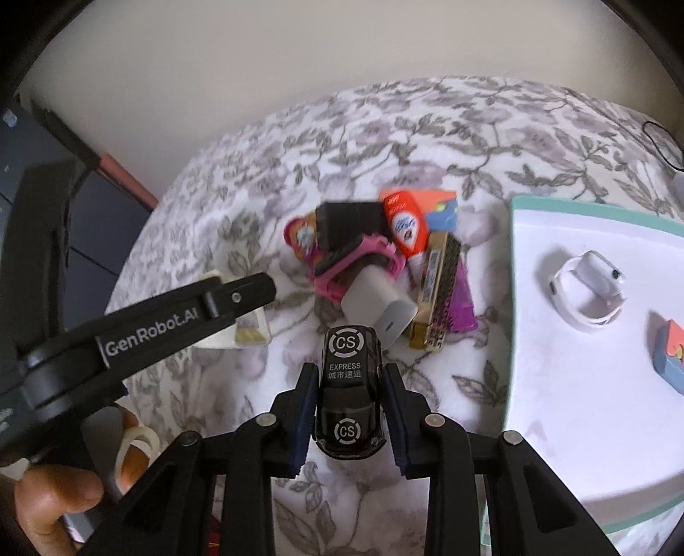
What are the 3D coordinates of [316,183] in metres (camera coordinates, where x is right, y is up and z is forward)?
(-0.037, 0.142, 0.294)

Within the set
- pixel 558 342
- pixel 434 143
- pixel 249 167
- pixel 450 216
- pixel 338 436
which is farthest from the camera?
pixel 249 167

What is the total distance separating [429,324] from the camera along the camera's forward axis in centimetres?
15.5

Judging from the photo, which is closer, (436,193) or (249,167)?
(436,193)

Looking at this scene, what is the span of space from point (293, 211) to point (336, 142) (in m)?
0.132

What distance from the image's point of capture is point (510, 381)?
0.118 metres

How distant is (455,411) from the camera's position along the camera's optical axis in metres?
0.148

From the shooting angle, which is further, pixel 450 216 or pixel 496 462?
pixel 450 216

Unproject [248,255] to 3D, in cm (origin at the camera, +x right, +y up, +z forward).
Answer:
(-11.5, 5.5, 29.2)

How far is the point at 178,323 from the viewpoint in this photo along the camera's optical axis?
68mm

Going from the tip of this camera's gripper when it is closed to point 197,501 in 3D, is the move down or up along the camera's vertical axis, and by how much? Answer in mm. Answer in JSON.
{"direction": "down", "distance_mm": 18}

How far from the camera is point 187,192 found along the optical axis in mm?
515

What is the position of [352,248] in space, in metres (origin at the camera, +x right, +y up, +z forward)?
(0.004, 0.035, 0.172)

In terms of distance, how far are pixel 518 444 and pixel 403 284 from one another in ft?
0.490

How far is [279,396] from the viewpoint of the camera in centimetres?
9.6

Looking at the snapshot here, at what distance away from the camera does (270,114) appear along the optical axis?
20.04 inches

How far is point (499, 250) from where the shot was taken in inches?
6.89

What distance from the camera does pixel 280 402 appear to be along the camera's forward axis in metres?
0.091

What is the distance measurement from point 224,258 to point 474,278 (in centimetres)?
28.9

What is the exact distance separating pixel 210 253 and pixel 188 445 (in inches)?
12.97

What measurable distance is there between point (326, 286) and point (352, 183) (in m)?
0.145

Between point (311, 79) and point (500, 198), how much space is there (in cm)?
48.3

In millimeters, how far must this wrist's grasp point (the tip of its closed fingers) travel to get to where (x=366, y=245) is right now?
85

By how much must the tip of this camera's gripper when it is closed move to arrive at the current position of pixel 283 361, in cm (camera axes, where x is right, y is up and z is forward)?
(-5.4, -1.4, 8.6)

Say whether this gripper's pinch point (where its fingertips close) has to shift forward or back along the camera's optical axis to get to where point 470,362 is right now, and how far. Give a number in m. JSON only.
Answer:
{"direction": "forward", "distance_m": 0.027}

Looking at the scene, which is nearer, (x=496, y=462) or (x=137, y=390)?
(x=496, y=462)

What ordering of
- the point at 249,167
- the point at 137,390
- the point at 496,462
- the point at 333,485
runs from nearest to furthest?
the point at 496,462, the point at 333,485, the point at 137,390, the point at 249,167
